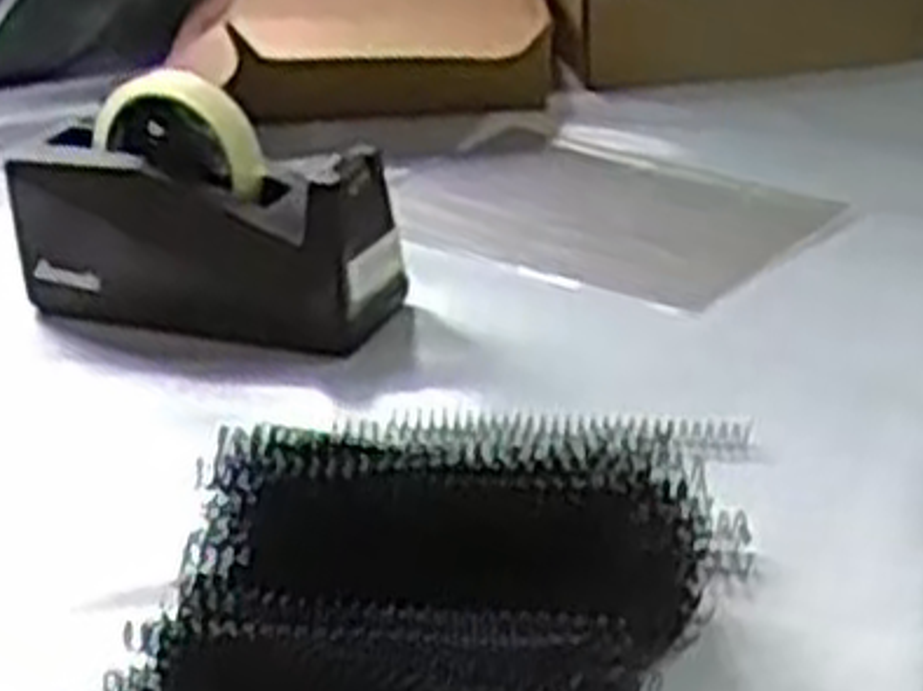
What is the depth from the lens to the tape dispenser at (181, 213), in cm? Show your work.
Edge pixels: (3, 176), (398, 236)
Physical span across the line of sight ≈ 20.9 cm
Apparent span = sqrt((398 - 3)^2 + (236 - 176)^2) = 400 px
Focal length ≈ 1670 px
Depth = focal length * physical span / apparent span = 1670 * 20.9 / 400 = 87.3 cm
